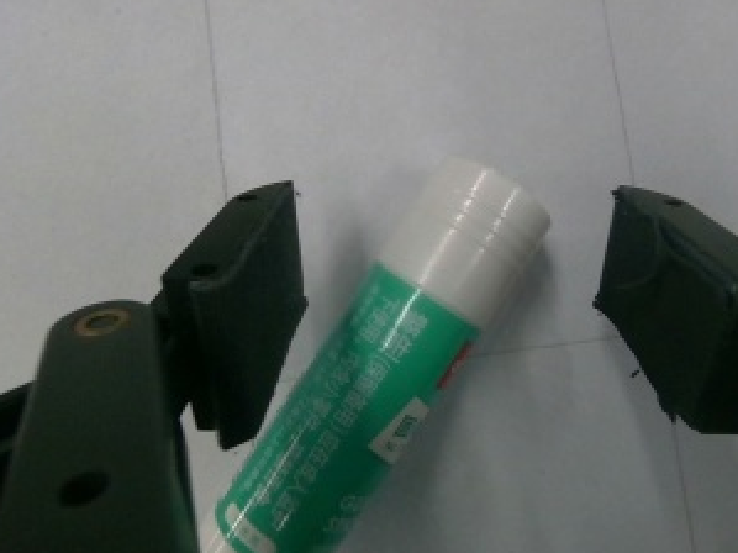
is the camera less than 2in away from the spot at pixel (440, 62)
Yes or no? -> no
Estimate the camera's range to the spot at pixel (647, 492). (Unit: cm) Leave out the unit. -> 11.2
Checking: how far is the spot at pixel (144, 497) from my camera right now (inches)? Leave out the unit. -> 2.1
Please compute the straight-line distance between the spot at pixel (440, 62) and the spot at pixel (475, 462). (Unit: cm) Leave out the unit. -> 9.3
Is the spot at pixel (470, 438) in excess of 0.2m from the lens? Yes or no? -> no
